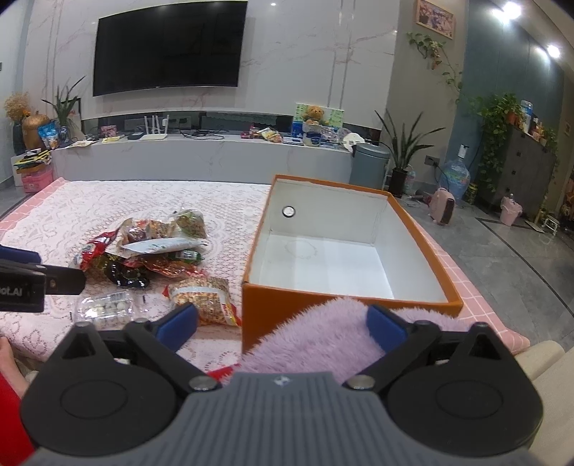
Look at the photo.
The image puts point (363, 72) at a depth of 1.74 m.
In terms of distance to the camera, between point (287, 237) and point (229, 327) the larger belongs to point (287, 237).
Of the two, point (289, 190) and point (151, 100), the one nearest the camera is point (289, 190).
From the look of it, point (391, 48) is 1.63 m from the camera.
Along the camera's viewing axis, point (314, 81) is 1.78 m out.
